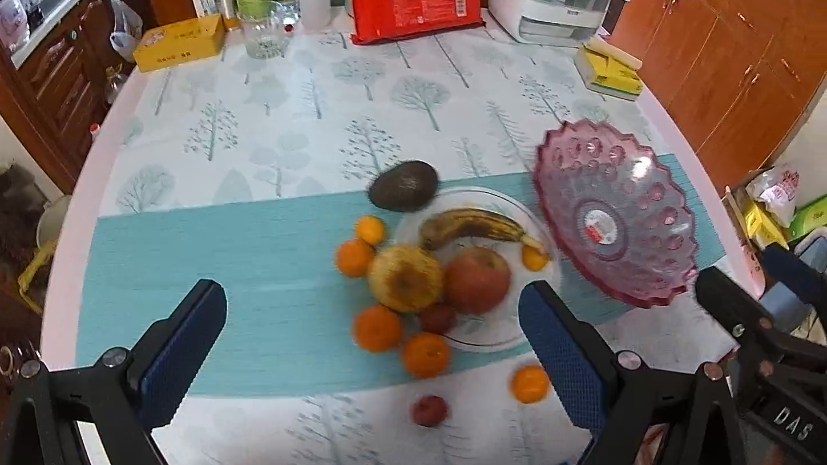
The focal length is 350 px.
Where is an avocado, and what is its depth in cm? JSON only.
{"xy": [406, 187], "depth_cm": 38.2}
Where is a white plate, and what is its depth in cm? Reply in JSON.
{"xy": [492, 331], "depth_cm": 32.8}
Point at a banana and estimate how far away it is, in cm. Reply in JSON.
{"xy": [448, 226], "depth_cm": 35.0}
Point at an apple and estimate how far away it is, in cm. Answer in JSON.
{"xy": [476, 277], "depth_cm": 31.4}
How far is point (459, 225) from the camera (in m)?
0.360
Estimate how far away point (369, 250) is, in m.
0.355
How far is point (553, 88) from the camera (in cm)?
57.4
